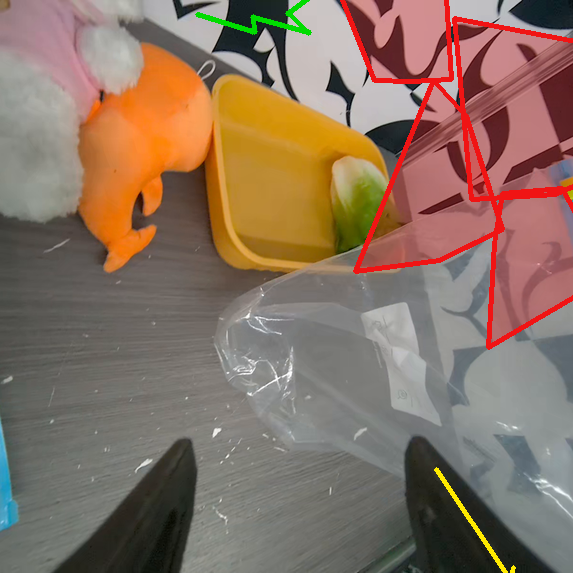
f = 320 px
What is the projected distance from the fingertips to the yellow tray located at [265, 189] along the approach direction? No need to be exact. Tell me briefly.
Estimated 43 centimetres.
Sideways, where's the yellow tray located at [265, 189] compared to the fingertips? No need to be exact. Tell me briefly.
My estimate is 5 centimetres to the left.
